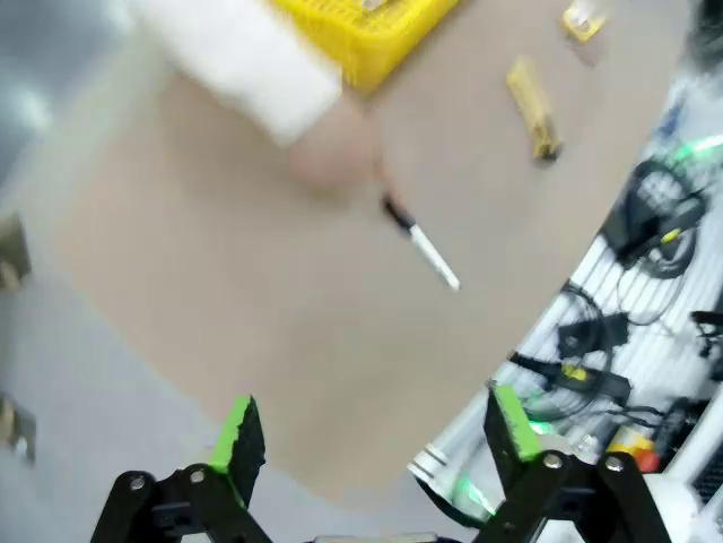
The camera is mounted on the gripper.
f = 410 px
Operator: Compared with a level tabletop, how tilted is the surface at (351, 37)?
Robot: 84°
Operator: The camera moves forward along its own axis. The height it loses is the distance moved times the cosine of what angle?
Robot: 2°
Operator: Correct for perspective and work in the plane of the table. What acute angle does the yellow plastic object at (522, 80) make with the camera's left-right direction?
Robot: 76°
